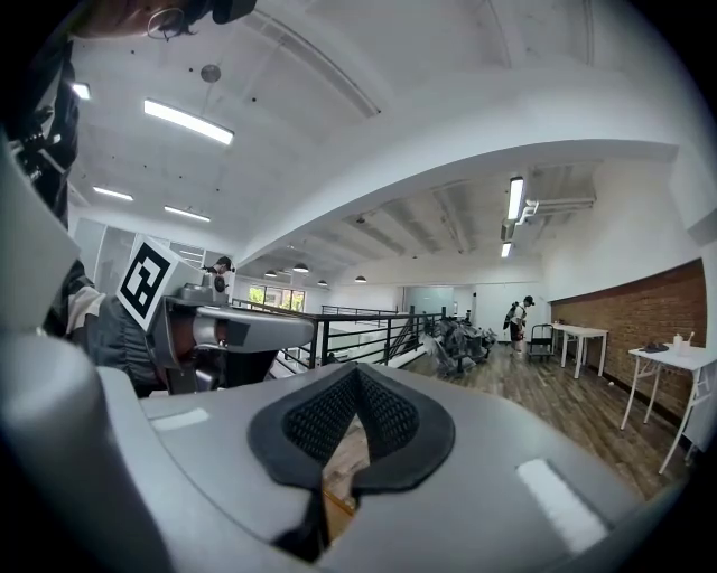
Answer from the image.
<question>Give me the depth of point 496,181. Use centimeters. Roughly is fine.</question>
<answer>223 cm</answer>
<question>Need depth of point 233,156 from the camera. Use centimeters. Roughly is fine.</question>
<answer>236 cm</answer>
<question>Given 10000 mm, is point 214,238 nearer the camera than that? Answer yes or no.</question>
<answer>yes</answer>
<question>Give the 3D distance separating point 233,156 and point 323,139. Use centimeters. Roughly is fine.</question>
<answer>187 cm</answer>
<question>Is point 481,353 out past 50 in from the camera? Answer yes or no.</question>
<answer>yes</answer>
